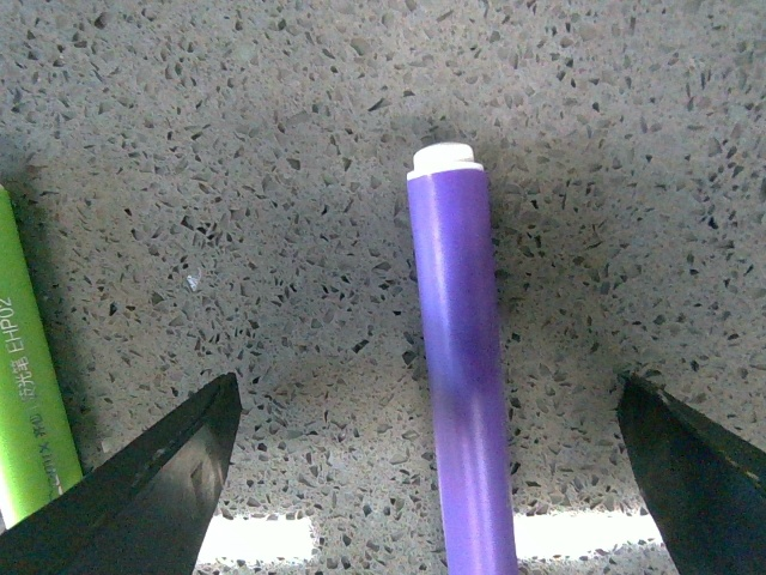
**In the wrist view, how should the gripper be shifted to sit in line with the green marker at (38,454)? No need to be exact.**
Go 8 centimeters left and 1 centimeter down.

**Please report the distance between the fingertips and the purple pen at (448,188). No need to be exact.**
Looks like 4 centimeters.

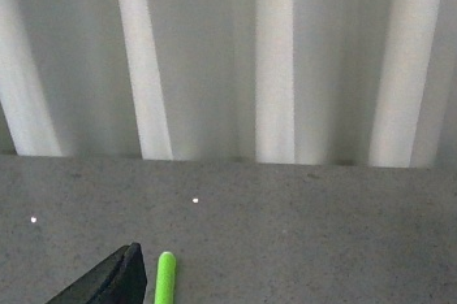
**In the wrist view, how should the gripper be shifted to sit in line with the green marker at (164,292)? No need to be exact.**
Go 13 centimeters left and 26 centimeters down.

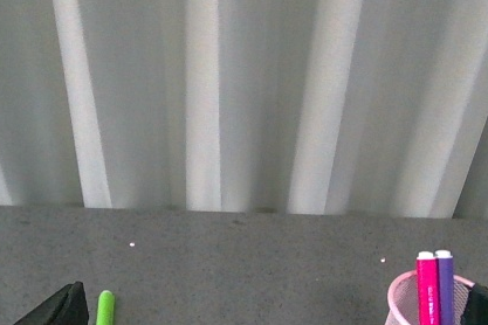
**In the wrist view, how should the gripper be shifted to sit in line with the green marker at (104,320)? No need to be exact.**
Go 13 centimeters left and 26 centimeters down.

